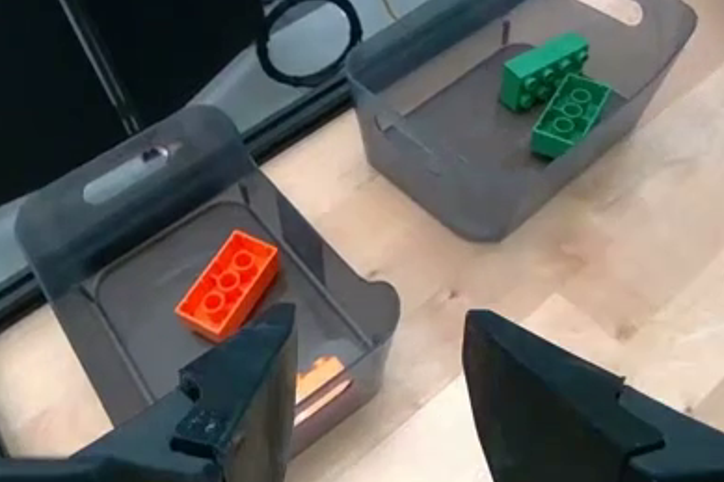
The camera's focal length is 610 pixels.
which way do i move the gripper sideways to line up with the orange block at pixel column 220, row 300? Left.
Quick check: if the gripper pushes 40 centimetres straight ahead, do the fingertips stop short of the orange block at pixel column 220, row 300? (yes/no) No.
